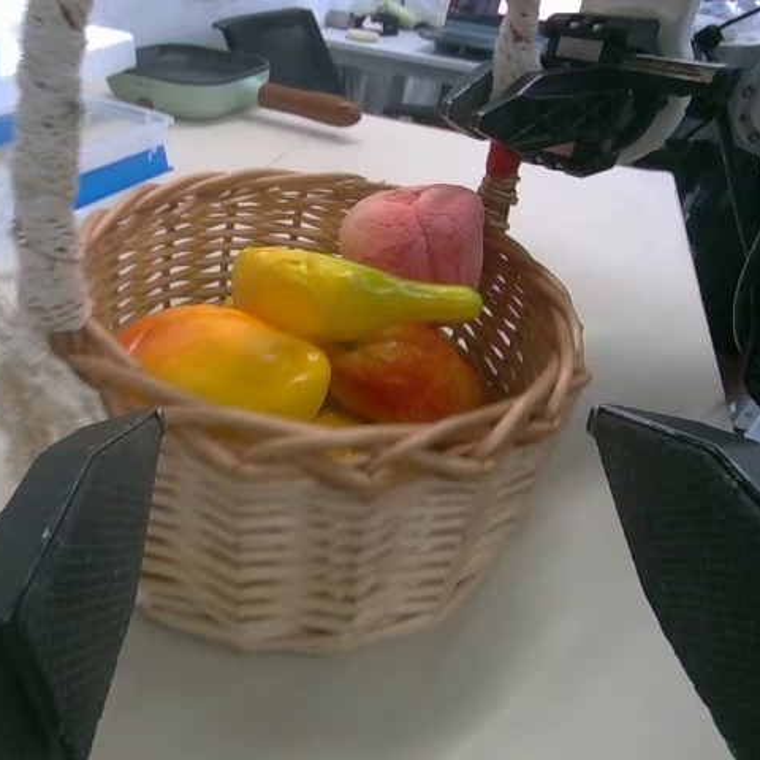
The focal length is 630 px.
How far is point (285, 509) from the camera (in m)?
0.170
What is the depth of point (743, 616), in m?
0.067
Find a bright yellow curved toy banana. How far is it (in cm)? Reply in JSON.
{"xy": [341, 293], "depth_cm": 21.6}
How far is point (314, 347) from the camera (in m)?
0.223
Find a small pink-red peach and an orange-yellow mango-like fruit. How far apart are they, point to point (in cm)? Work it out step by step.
Small pink-red peach: pixel (414, 231), depth ≈ 25.1 cm
Orange-yellow mango-like fruit: pixel (220, 357), depth ≈ 20.4 cm
Gap in the image plane ≈ 8.8 cm
Depth gap = 25.1 − 20.4 = 4.7 cm
Total distance = √(gap in the image plane² + depth gap²) = √(8.8² + 4.7²) = 10.0 cm
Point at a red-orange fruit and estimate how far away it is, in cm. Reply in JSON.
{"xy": [407, 372], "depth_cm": 23.9}
